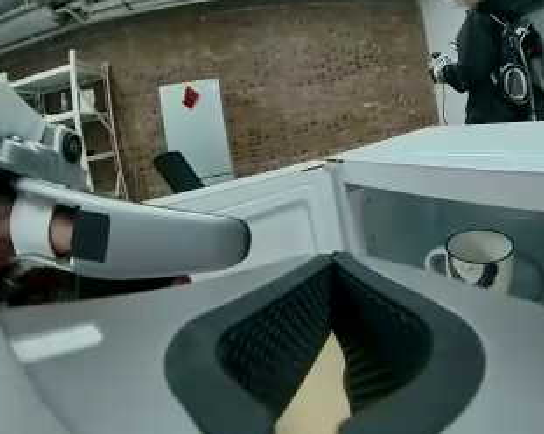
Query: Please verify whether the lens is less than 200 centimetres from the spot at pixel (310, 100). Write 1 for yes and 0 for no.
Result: 0
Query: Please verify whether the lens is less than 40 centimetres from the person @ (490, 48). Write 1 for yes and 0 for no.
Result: 0
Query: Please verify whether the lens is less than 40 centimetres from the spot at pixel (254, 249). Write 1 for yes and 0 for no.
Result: 1
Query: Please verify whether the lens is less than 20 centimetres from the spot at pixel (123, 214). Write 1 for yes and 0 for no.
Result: 1
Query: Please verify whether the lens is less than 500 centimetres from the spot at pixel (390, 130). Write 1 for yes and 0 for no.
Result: 1
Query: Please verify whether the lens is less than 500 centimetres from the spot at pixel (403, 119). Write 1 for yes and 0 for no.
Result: 1
